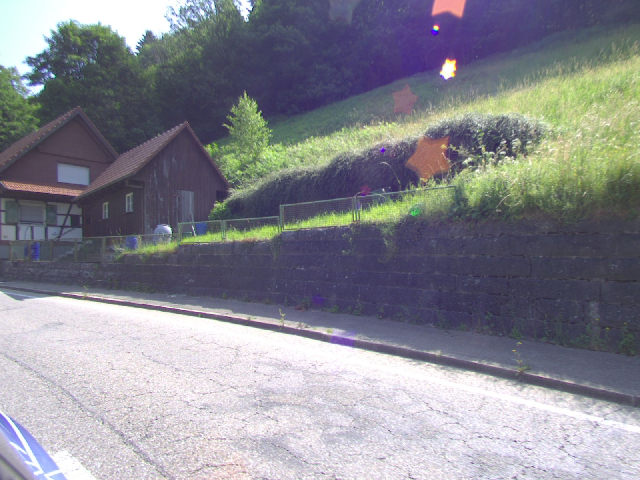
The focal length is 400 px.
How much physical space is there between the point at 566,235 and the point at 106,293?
12.8 metres

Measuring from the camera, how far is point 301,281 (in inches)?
352

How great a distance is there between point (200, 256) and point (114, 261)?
4266 millimetres

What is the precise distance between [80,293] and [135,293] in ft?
6.80

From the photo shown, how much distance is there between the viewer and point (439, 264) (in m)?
6.79

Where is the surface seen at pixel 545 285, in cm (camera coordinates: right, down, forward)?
(323, 64, 557)

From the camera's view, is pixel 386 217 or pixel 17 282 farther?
pixel 17 282

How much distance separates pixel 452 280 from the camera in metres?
6.52

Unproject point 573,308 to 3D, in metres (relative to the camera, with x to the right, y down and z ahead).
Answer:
(3.44, 0.90, 5.25)

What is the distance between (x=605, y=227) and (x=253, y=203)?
12702 mm

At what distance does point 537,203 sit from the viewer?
5828mm

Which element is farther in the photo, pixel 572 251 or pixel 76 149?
pixel 76 149

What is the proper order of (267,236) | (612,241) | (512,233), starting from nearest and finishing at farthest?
(612,241), (512,233), (267,236)

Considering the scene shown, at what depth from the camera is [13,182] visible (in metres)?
20.0

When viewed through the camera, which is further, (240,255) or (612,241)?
(240,255)

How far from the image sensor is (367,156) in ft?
39.6

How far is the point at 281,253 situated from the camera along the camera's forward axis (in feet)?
31.4

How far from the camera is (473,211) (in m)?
6.53

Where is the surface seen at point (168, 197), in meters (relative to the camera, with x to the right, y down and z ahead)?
(-6.15, -1.70, 16.51)

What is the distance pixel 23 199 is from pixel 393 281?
21110 millimetres

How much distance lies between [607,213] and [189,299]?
9.50 m

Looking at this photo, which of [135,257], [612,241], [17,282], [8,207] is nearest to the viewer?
[612,241]

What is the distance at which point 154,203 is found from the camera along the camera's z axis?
16115mm
